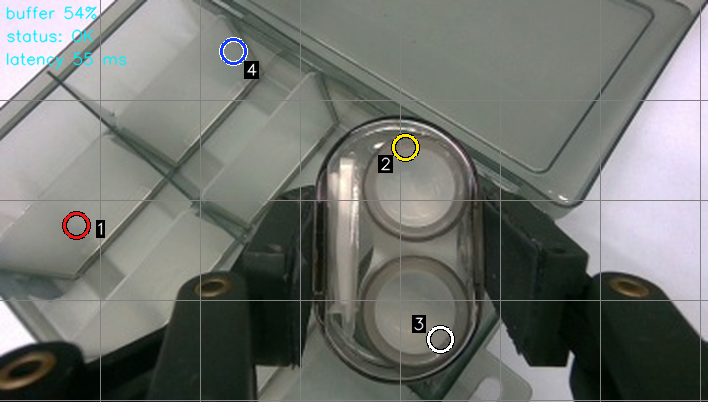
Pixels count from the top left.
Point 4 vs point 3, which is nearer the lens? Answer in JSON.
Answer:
{"answer": "point 3"}
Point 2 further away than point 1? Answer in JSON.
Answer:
{"answer": false}
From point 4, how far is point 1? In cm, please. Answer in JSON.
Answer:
{"answer_cm": 9.6}
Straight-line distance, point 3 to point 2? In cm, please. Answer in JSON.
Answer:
{"answer_cm": 3.9}
